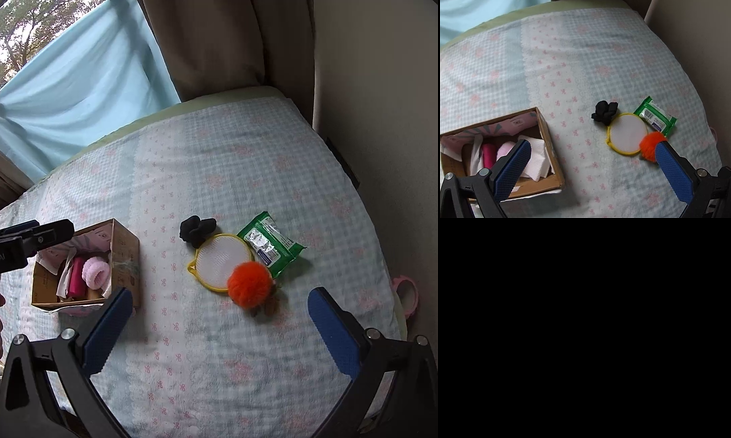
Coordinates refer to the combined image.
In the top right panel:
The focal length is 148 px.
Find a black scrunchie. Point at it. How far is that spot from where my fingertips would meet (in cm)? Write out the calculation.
Where the fingertips would meet: at (593, 137), depth ≈ 13.1 cm
Black scrunchie: at (604, 111), depth ≈ 35.8 cm
Forward = object depth − fingertip depth = 35.8 − 13.1 = 22.7 cm
Right of the fingertips ≈ 2.6 cm
Down from the fingertips ≈ -0.4 cm
Distance = √(forward² + right² + down²) = √(22.7² + 2.6² + (-0.4)²) = 22.9 cm
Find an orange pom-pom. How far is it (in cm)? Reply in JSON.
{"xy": [650, 145], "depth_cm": 31.5}
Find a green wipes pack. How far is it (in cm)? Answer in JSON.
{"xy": [656, 116], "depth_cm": 37.2}
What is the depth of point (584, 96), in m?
0.41
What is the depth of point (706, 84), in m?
0.53
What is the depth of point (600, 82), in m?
0.43
